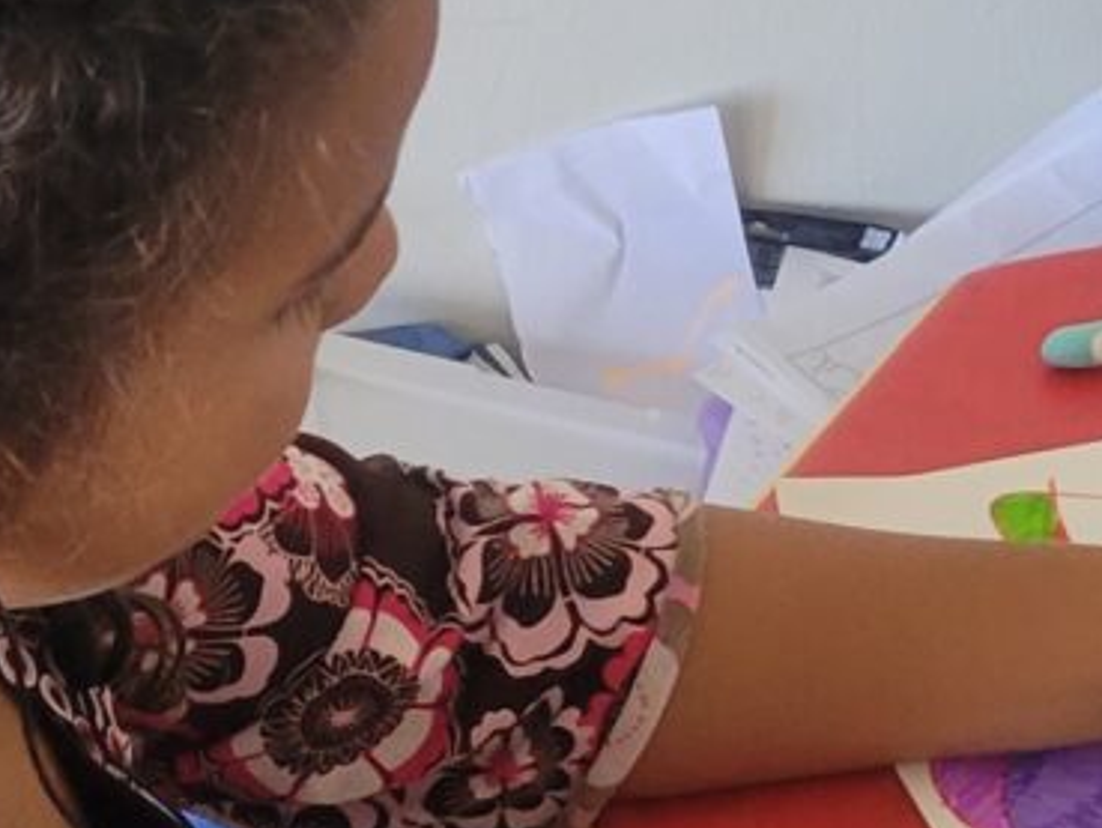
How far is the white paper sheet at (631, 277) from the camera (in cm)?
152.0
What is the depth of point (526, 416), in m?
1.441
